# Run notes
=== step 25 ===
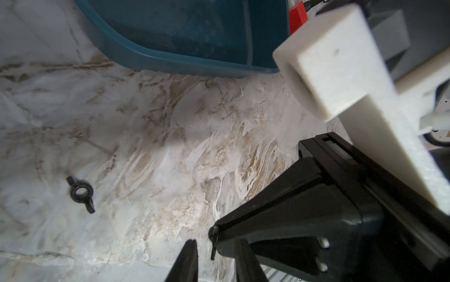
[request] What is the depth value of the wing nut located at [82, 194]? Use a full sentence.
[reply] From the viewpoint of this photo, the wing nut located at [82, 194] is 145 mm away.
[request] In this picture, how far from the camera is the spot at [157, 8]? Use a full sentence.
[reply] Looking through the camera, the spot at [157, 8] is about 192 mm away.
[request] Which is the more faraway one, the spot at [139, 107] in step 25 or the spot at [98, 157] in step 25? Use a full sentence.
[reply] When the spot at [139, 107] in step 25 and the spot at [98, 157] in step 25 are compared by camera distance, the farther is the spot at [139, 107] in step 25.
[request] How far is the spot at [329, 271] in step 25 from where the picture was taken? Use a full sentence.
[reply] From where the picture was taken, the spot at [329, 271] in step 25 is about 95 mm away.
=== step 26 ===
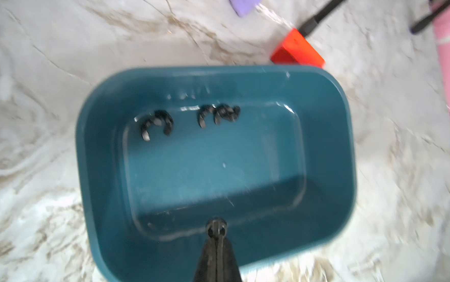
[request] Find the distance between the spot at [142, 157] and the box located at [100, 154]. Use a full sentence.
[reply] Measured in 3D, the distance from the spot at [142, 157] to the box located at [100, 154] is 44 mm.
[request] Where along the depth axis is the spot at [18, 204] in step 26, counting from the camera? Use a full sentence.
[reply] The spot at [18, 204] in step 26 has a depth from the camera of 147 mm.
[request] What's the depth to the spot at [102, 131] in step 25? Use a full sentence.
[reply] In camera coordinates, the spot at [102, 131] in step 25 has a depth of 158 mm.
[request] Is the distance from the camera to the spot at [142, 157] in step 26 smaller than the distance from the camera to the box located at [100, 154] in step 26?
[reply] no
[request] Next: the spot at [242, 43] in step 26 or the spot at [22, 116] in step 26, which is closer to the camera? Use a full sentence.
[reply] Of the spot at [242, 43] in step 26 and the spot at [22, 116] in step 26, the camera is closer to the spot at [22, 116] in step 26.
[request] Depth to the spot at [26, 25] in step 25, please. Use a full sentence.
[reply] The camera sees the spot at [26, 25] in step 25 at a depth of 129 mm.
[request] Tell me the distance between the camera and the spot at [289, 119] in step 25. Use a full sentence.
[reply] The estimated depth of the spot at [289, 119] in step 25 from the camera is 366 mm.
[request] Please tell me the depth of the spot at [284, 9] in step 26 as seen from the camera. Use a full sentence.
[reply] The spot at [284, 9] in step 26 appears at a camera distance of 240 mm.
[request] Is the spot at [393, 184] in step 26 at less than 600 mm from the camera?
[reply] yes
